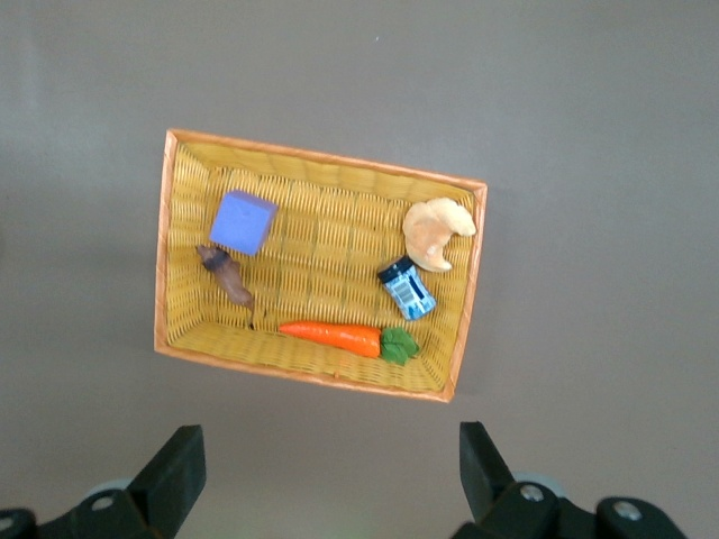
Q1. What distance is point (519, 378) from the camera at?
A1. Close to 0.603 m.

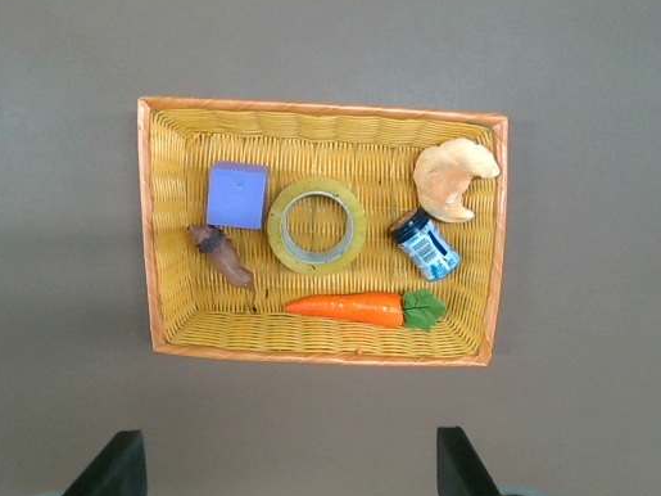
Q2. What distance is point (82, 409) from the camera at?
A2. Close to 0.624 m.

